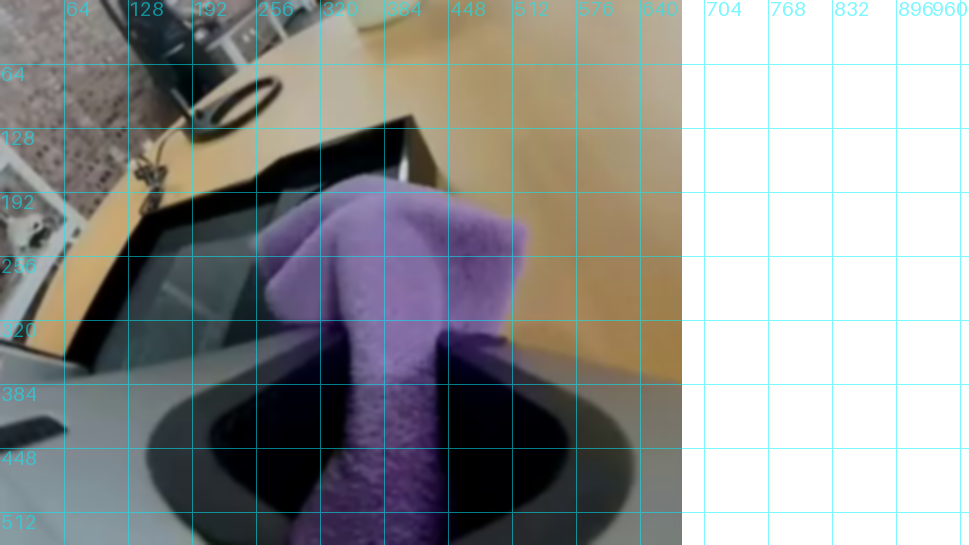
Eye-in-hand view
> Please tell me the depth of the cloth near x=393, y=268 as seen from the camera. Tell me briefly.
Depth: 10.0 cm.
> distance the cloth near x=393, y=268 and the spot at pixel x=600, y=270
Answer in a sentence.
The distance is about 9.4 cm.
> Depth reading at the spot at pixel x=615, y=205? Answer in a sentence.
That's 12.6 cm.
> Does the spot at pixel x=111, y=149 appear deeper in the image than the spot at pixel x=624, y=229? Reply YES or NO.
YES
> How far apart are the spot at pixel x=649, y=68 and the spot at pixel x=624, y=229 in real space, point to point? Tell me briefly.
Estimated: 13.5 cm.
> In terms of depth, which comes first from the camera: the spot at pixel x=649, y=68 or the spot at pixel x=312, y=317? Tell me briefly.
The spot at pixel x=312, y=317, I think.
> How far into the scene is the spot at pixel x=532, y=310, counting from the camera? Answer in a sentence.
The depth is 13.1 cm.
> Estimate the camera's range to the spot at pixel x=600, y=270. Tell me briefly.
Looks like 12.0 cm.
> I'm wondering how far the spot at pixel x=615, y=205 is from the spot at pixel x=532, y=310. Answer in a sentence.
I'd say 6.6 cm.
